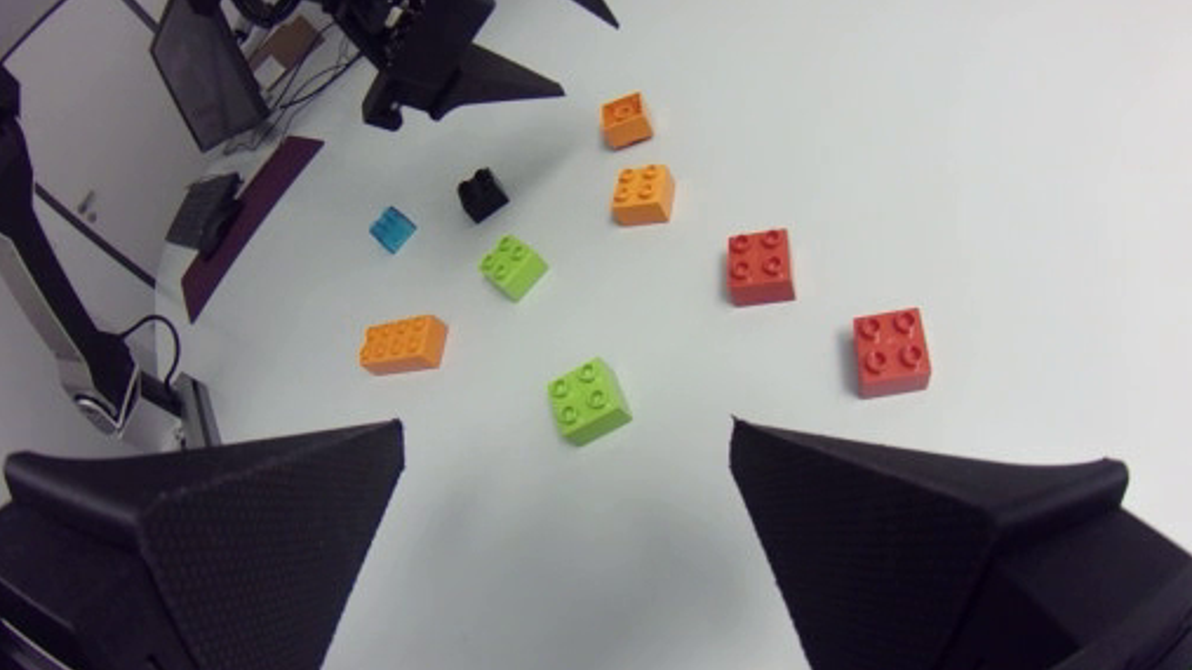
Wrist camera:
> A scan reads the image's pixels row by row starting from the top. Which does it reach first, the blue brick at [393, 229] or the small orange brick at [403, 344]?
The blue brick
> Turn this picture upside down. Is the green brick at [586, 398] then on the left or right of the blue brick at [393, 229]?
Left
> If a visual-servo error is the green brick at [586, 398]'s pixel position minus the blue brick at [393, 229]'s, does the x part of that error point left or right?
Right
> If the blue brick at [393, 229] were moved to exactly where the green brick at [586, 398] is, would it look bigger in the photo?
Yes
